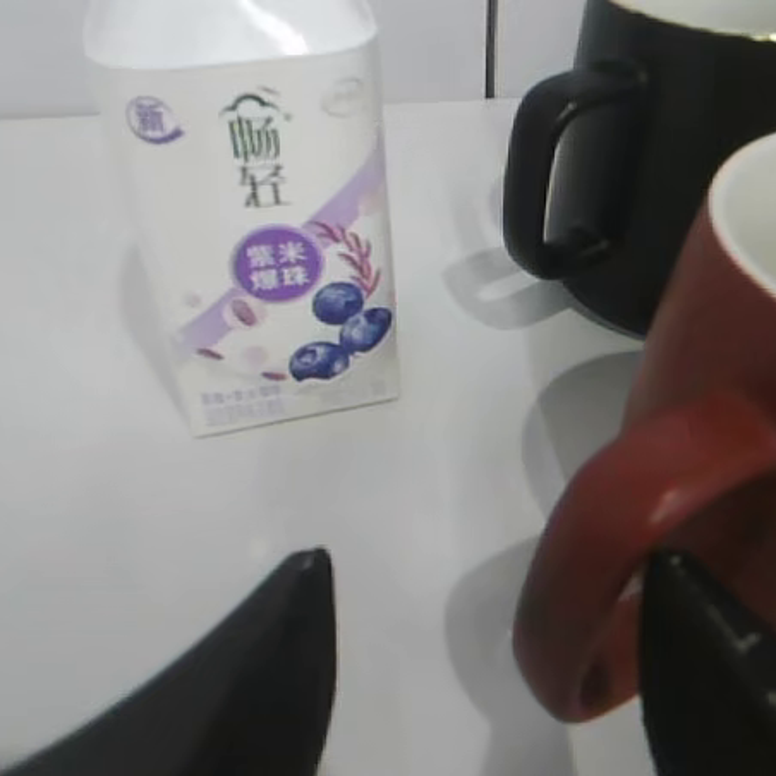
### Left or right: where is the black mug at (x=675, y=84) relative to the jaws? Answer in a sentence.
With respect to the fingers, the black mug at (x=675, y=84) is located on the right.

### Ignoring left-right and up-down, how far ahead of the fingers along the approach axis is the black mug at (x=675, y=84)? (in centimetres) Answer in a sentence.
The forward distance from the fingertips along the gripper's axis to the black mug at (x=675, y=84) is 11.3 cm.

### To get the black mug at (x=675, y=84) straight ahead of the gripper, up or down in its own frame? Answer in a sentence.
For pointing at the black mug at (x=675, y=84), the required vertical shift in gripper coordinates is up.

